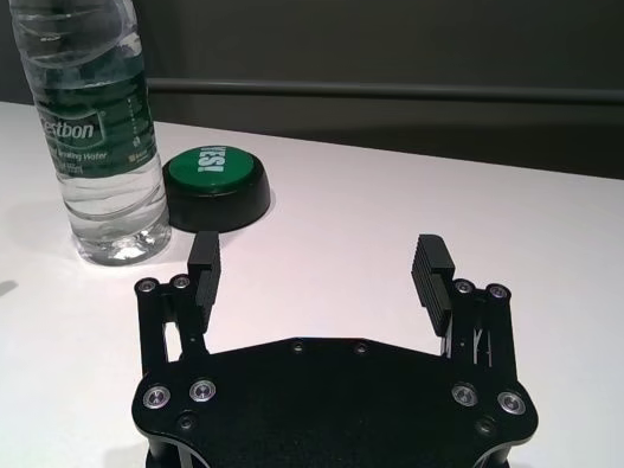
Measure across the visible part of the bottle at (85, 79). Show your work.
Actual size ≈ 6.1 cm
Opposite edges: (29, 89), (144, 70)
Size in the image = √((144 − 29)² + (89 − 70)²) = 117 px
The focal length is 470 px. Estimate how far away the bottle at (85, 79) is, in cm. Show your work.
Distance = focal length × actual size ÷ size in the image = 470 × 6.1 ÷ 117 = 24.5 cm
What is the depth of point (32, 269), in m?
0.307
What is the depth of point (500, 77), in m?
0.873
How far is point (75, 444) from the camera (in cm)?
20.6
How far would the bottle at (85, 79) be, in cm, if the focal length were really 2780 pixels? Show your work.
Distance = focal length × actual size ÷ size in the image = 2780 × 6.1 ÷ 117 = 144.9 cm
